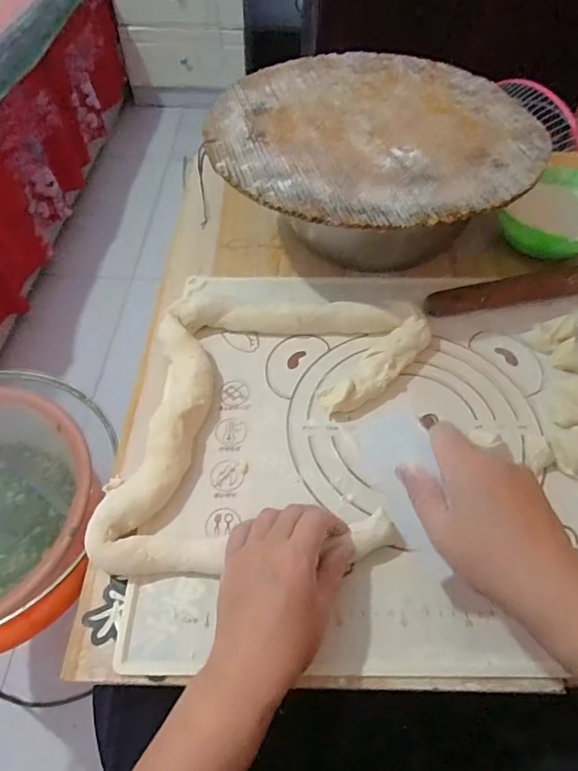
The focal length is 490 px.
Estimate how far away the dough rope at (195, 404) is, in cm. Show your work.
Edge pixels: (84, 537), (399, 537)
Physical size ≈ 29.3 cm
Size in the image = 399 − 84 = 315 px
Distance from the camera = focal length × physical size ÷ size in the image = 490 × 29.3 ÷ 315 = 45.6 cm
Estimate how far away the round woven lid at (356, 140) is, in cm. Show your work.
Edge pixels: (204, 140), (551, 140)
Physical size ≈ 38.0 cm
Size in the image = 551 − 204 = 347 px
Distance from the camera = focal length × physical size ÷ size in the image = 490 × 38.0 ÷ 347 = 53.7 cm
